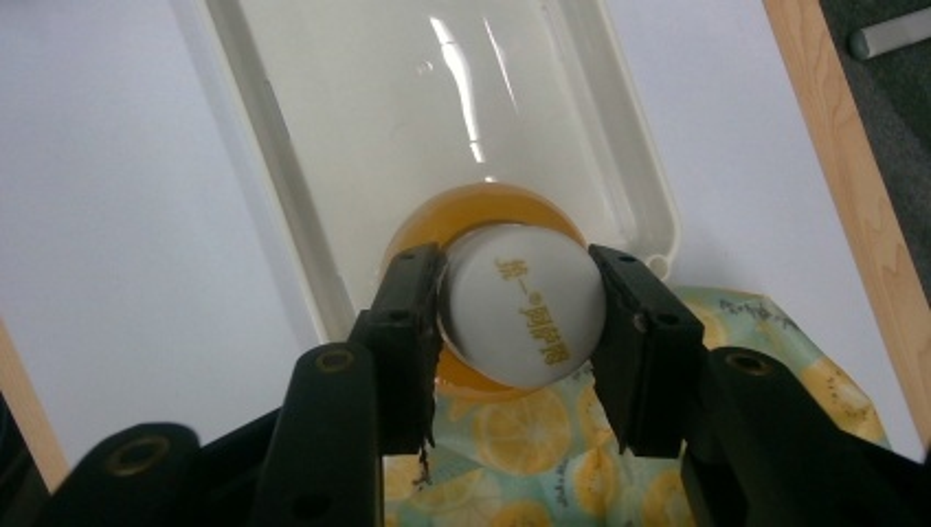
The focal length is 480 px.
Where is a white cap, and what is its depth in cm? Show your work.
Pixel: (521, 293)
Endpoints: (443, 291), (603, 321)
Size in the image = √((603 - 443)² + (321 - 291)²) = 163 px
Real size ≈ 3.2 cm
Distance from the camera = focal length × real size / size in the image = 480 × 3.2 / 163 = 9.4 cm
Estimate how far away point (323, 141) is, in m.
0.269
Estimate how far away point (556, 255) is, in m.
0.092
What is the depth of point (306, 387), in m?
0.065
